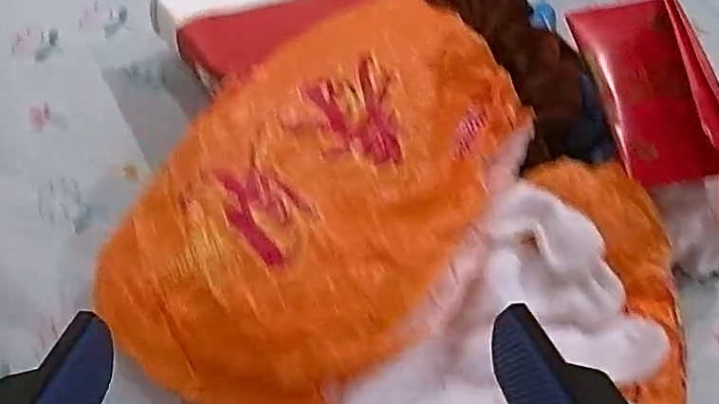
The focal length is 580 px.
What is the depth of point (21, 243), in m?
0.18
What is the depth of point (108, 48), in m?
0.22
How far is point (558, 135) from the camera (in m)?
0.20
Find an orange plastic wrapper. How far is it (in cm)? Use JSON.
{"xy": [287, 250], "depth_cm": 14.1}
